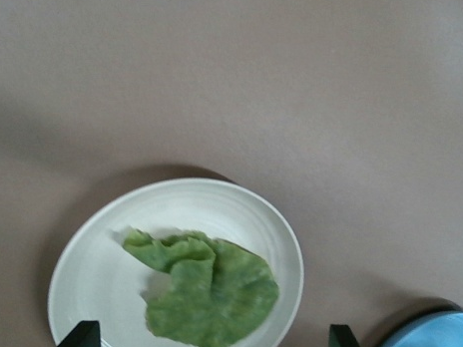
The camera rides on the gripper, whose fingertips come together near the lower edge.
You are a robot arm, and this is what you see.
To grab the wrinkly green lettuce leaf at x=213, y=293, do I steer left or right? Answer: left
To grab the beige-cream plate at x=87, y=263, do I steer left or right? Answer: left
How far is the beige-cream plate at x=87, y=263 in front of your fingers, counting only the direction they point? Answer: 11.3 cm
How far does the arm still need to advance before the fingertips are even with the wrinkly green lettuce leaf at x=213, y=293? Answer: 14.8 cm
